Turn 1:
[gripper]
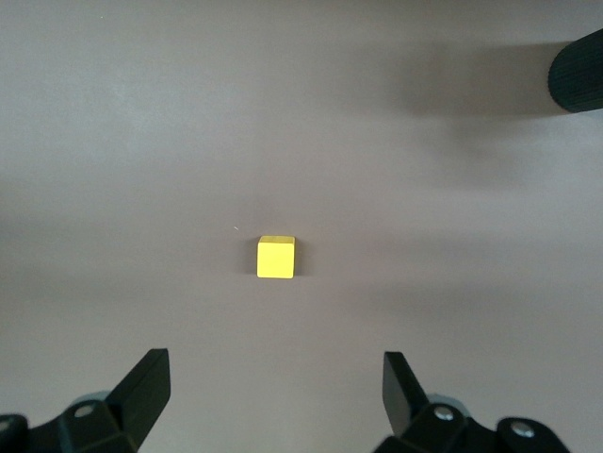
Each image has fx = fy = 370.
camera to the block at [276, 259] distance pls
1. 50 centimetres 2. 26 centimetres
1.

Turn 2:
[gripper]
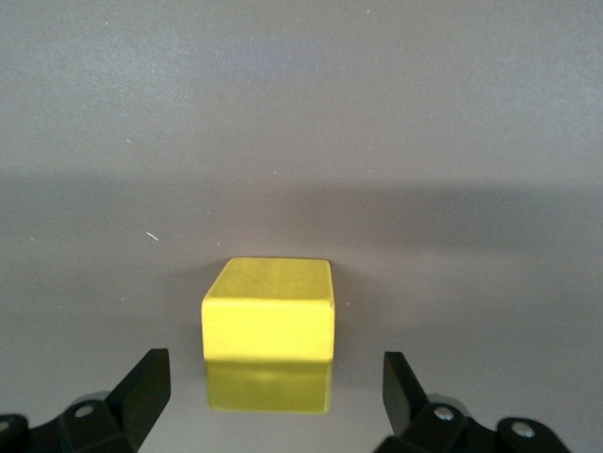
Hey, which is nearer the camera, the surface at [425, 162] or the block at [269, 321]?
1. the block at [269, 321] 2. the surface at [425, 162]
1.

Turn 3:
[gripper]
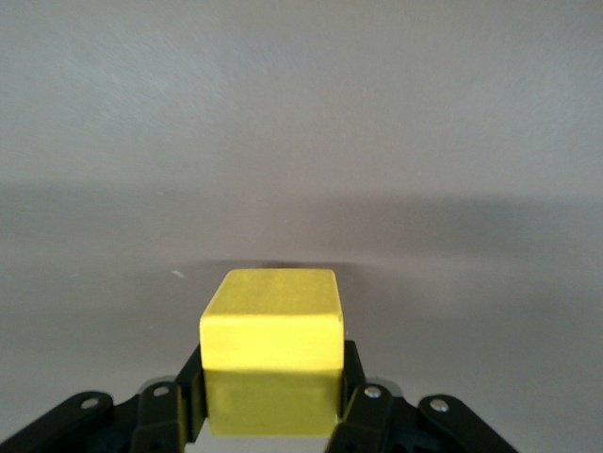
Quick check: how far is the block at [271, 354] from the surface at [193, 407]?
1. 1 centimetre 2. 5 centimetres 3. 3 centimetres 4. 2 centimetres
3.

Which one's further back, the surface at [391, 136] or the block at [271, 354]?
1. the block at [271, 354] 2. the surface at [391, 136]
2.

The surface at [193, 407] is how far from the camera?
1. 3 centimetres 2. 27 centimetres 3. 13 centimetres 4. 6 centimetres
3.

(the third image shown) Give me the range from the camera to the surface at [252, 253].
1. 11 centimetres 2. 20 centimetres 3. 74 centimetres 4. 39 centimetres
2.

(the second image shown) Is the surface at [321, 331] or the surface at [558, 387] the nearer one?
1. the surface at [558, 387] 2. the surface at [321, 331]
2.

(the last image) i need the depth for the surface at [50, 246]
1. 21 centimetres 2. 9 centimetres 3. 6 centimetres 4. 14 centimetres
1.

